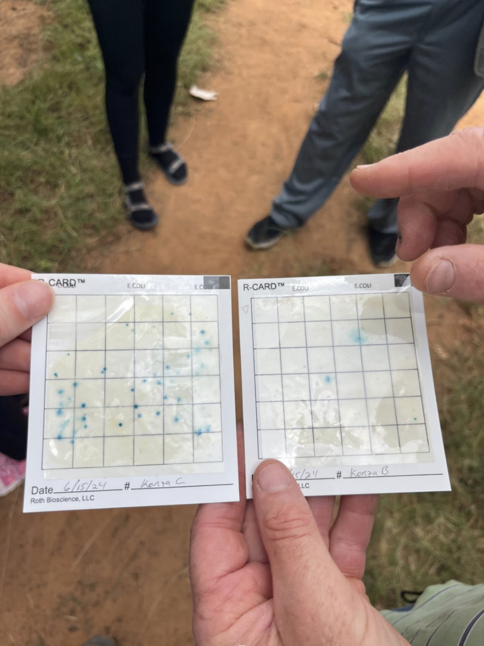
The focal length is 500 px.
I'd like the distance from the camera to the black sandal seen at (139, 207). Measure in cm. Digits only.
181
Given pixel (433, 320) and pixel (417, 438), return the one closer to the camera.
pixel (417, 438)
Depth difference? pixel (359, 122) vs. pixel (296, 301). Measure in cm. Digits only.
32
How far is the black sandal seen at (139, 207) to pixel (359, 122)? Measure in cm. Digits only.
82
